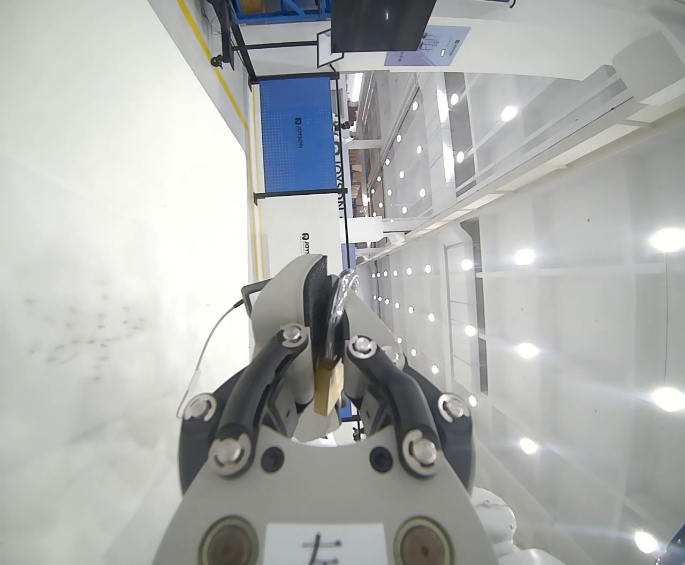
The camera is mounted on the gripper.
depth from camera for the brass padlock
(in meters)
0.12 m

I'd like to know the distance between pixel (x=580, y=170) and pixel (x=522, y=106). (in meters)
1.49 m

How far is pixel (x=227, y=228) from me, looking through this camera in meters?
0.55 m

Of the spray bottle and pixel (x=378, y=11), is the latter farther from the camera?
I don't see a spray bottle.

